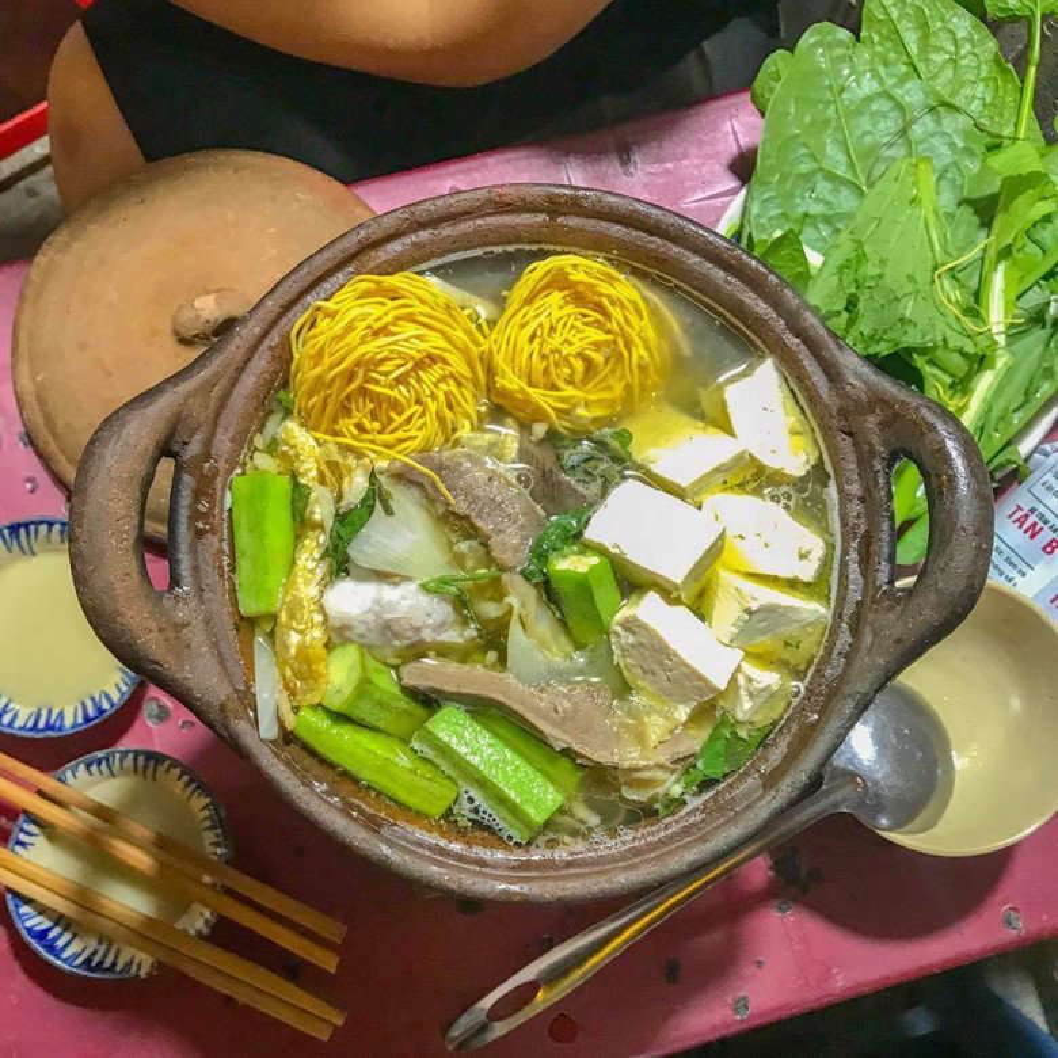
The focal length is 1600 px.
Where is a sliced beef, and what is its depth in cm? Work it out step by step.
Pixel: (541, 710)
Endpoints: (403, 666), (688, 756)
Size in pixels = √((688 - 403)² + (756 - 666)²) = 299 px
Real size ≈ 10.4 cm
Depth = focal length · real size / size in pixels = 1600 · 10.4 / 299 = 55.7 cm
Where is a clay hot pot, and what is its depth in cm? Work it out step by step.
Pixel: (464, 225)
Endpoints: (71, 537), (986, 531)
Size in pixels = √((986 - 71)² + (537 - 531)²) = 915 px
Real size ≈ 30.9 cm
Depth = focal length · real size / size in pixels = 1600 · 30.9 / 915 = 54.0 cm
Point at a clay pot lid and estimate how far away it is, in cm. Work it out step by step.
Pixel: (159, 286)
Endpoints: (23, 411), (295, 162)
Size in pixels = √((295 - 23)² + (411 - 162)²) = 369 px
Real size ≈ 16.0 cm
Depth = focal length · real size / size in pixels = 1600 · 16.0 / 369 = 69.4 cm
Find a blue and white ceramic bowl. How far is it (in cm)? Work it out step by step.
Pixel: (105, 874)
Endpoints: (56, 963), (175, 760)
Size in pixels = √((175 - 56)² + (963 - 760)²) = 235 px
Real size ≈ 9.7 cm
Depth = focal length · real size / size in pixels = 1600 · 9.7 / 235 = 66.0 cm
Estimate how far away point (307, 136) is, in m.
0.745
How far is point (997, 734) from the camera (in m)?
0.677
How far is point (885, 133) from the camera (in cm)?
69.0
